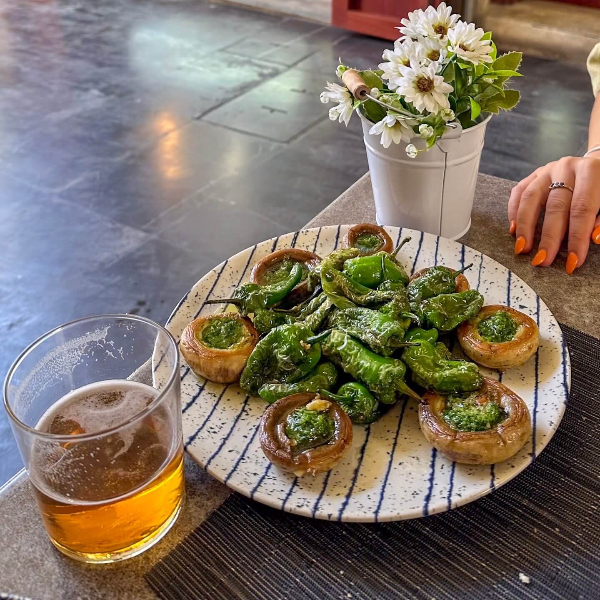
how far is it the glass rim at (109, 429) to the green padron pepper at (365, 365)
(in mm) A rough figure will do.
169
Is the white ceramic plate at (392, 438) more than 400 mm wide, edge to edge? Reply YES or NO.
NO.
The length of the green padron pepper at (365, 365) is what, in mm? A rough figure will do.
71
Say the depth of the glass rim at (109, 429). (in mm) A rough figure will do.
505
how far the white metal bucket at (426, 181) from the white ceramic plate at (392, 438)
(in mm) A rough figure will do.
243
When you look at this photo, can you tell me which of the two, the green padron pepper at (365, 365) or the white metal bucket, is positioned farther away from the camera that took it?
white metal bucket
